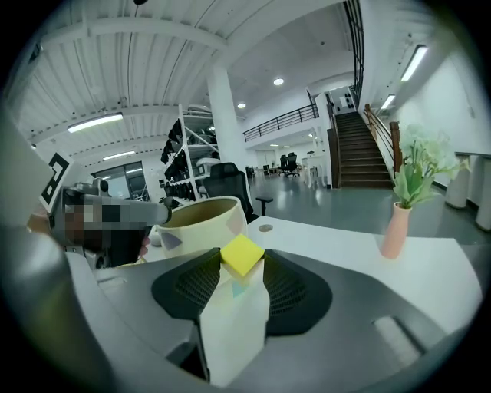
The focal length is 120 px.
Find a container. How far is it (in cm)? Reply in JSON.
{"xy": [203, 223], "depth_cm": 15.2}
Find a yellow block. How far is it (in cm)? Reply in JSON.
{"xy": [243, 254], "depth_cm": 9.6}
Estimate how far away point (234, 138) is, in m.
1.450
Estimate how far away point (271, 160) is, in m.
6.078
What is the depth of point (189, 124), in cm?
150.3
